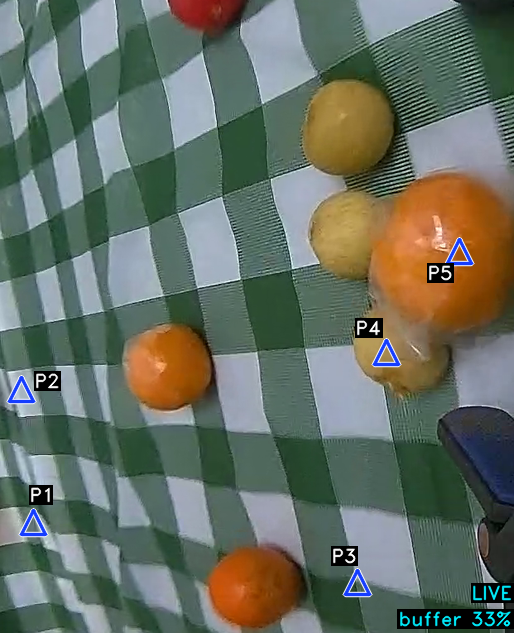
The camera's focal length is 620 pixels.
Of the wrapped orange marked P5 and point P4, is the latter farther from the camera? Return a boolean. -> True
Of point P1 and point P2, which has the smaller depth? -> Point P2
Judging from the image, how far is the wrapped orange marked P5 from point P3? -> 0.144 m
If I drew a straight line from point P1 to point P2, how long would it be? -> 0.138 m
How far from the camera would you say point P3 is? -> 0.217 m
